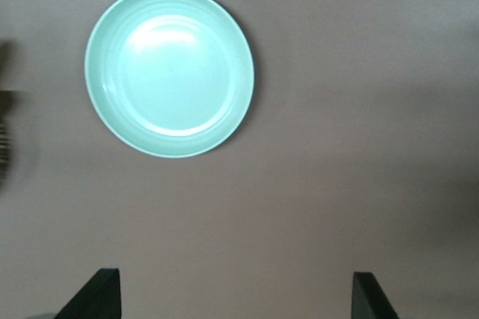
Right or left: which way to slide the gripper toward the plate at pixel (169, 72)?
Left.
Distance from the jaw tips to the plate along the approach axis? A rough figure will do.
About 13 inches.
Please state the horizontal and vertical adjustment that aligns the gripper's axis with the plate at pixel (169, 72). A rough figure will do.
Left by 4 inches, up by 5 inches.
